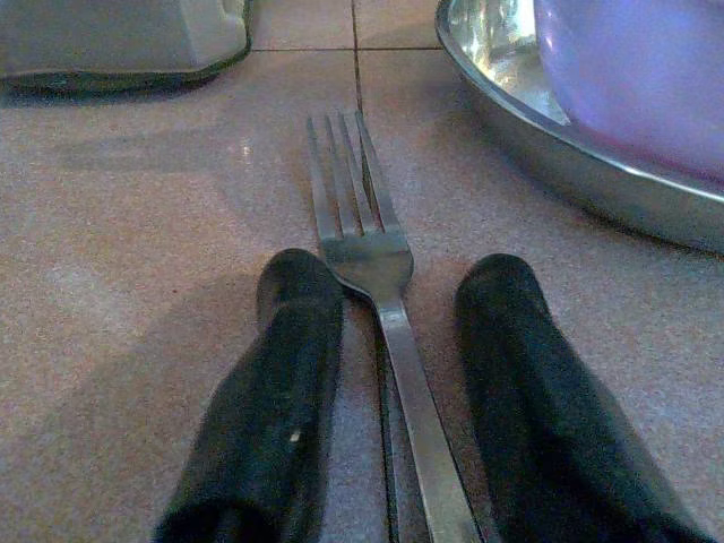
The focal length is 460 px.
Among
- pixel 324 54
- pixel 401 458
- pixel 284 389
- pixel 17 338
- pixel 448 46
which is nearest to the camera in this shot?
pixel 284 389

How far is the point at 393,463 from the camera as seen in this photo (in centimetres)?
8.5

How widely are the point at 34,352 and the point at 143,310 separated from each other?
2.5cm

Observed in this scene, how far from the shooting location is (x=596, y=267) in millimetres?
120

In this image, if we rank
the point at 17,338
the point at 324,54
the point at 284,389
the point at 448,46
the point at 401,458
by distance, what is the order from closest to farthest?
the point at 284,389
the point at 401,458
the point at 17,338
the point at 448,46
the point at 324,54

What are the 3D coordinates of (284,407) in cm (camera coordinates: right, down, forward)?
(-1.1, 1.8, 6.2)

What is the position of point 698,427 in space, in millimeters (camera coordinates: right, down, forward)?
(70, 32, 95)

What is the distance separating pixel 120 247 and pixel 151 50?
7.6 centimetres

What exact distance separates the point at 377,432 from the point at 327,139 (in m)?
0.103

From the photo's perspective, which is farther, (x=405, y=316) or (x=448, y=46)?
(x=448, y=46)

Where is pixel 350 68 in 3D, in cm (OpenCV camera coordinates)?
(-0.6, -8.6, 19.1)

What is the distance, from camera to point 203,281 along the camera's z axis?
119 millimetres

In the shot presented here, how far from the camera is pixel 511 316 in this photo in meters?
0.077

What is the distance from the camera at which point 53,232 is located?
0.130m

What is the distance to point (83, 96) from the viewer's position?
17.6 centimetres

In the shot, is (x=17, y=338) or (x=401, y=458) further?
(x=17, y=338)

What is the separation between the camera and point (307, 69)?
19.0 centimetres

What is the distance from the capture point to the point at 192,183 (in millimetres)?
143

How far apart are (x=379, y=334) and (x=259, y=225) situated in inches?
1.99

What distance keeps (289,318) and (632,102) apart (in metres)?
0.088

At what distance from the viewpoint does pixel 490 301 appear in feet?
0.281

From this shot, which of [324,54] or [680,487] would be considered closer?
[680,487]

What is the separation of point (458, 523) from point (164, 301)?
8.4cm
